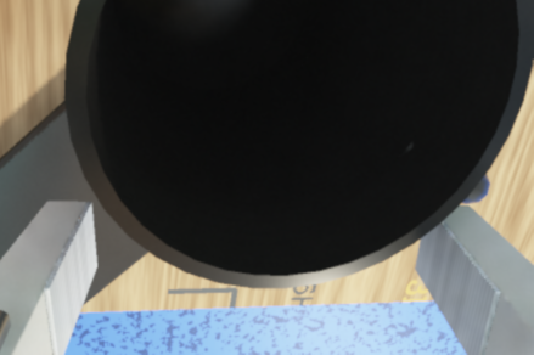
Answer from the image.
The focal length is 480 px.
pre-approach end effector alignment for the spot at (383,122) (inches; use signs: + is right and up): 1.2, 1.0
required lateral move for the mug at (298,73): right
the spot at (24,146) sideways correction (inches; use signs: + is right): -3.1
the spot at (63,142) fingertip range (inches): 3.7
